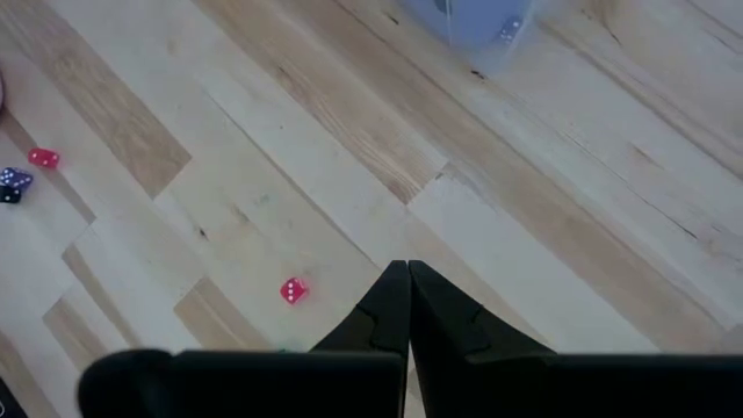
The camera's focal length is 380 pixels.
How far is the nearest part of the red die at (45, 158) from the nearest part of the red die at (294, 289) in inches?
9 inches
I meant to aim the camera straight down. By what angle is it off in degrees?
11°
